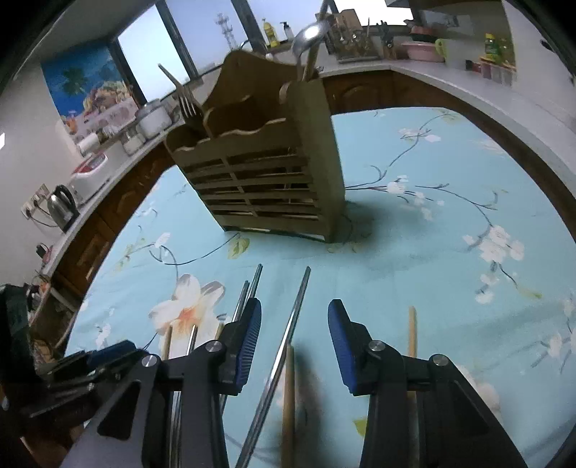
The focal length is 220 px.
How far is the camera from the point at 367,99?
35.81 inches

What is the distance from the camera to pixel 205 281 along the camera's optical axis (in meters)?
0.219

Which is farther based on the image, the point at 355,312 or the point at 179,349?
the point at 179,349

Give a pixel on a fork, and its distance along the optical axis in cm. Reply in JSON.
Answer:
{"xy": [185, 97], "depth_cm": 18.0}

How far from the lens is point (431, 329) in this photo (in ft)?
0.403

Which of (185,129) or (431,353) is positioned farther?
(185,129)

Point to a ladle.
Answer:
(310, 36)

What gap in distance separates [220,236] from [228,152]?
0.403 ft

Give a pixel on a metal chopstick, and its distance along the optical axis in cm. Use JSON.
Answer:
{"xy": [287, 338], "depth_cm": 15.5}

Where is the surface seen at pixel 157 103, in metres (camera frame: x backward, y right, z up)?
(-1.268, -1.093, 1.165)

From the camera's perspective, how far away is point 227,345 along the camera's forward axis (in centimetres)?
8.1

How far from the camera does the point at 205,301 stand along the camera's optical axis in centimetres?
20.1

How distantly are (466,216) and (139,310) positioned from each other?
1.244 feet

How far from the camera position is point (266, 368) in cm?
14.3

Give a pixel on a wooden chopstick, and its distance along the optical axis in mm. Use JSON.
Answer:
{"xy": [288, 400], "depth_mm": 123}

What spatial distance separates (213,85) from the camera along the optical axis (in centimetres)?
133.4

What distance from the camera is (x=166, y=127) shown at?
1400mm

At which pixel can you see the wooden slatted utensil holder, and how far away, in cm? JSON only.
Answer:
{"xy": [274, 173], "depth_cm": 16.7}

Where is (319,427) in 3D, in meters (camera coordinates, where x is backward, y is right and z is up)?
(-0.105, 0.017, -0.113)

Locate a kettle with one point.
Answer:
[63, 205]

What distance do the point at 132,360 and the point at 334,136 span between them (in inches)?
10.00

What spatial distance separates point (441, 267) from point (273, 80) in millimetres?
212

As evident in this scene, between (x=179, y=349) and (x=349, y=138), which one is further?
(x=349, y=138)
